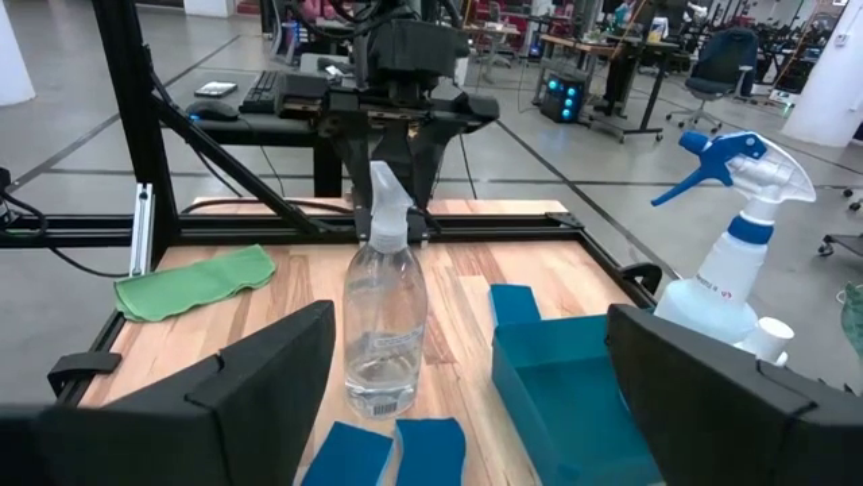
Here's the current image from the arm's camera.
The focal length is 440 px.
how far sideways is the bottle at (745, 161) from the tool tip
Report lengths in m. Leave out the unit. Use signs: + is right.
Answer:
+0.259
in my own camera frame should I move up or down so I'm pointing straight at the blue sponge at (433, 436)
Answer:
down
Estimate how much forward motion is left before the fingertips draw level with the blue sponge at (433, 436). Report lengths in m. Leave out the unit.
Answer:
0.250
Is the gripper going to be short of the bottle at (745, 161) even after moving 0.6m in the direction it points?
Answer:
Nope
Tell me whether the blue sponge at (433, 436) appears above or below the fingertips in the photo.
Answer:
Below
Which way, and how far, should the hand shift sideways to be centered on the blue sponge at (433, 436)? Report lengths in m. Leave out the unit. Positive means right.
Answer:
-0.010
